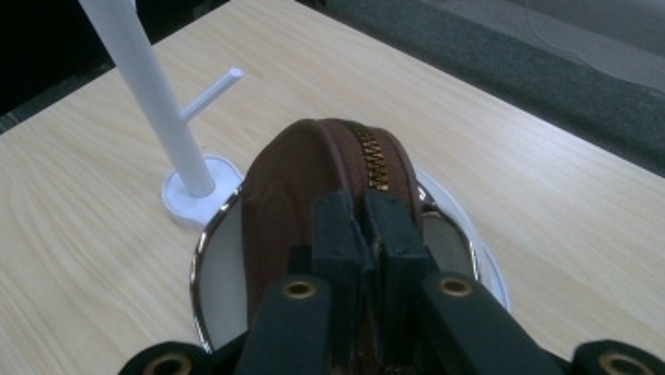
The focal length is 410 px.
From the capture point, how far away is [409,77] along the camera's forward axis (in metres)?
0.389

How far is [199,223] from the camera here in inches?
11.17

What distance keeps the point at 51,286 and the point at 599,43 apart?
1719 millimetres

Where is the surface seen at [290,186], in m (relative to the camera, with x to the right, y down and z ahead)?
(-0.017, 0.000, 0.161)

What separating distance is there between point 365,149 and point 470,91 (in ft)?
0.901

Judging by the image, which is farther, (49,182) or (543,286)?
(49,182)

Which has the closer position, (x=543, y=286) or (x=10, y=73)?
(x=543, y=286)

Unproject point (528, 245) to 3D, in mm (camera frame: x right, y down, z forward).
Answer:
(135, 40, 282)

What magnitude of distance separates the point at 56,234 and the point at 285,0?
0.340 meters

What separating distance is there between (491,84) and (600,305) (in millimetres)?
1202

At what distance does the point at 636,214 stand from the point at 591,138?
1071 millimetres

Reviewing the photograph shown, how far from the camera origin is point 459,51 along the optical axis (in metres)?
1.428

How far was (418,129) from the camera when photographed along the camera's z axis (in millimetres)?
350

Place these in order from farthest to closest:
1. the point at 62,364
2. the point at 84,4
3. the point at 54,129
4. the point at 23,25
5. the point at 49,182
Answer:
1. the point at 23,25
2. the point at 54,129
3. the point at 49,182
4. the point at 62,364
5. the point at 84,4

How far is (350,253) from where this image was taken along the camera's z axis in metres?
0.079

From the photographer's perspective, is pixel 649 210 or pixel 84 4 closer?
pixel 84 4

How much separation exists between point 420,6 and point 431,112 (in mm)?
1398

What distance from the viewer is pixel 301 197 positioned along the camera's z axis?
148mm

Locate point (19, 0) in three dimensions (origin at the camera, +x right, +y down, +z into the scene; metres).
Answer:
(-0.745, -0.445, 0.935)

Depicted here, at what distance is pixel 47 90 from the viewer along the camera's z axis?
1127 millimetres

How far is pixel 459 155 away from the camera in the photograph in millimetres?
332

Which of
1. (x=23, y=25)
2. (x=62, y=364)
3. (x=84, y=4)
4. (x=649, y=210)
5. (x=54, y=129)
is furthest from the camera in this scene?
(x=23, y=25)

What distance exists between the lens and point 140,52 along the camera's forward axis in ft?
0.646
